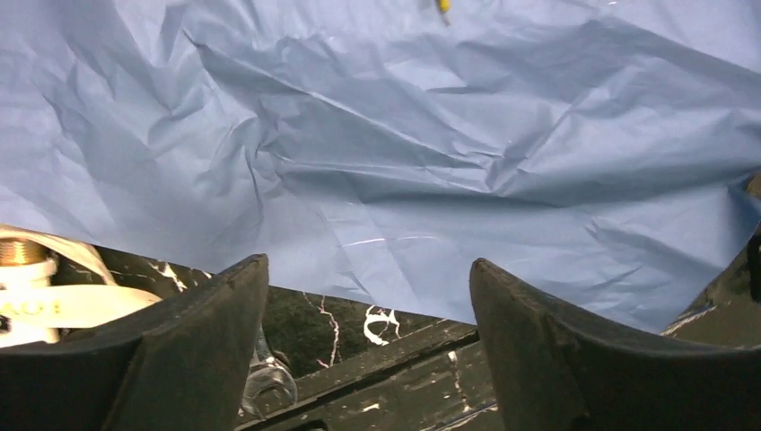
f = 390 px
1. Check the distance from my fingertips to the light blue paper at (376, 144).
5.2 in.
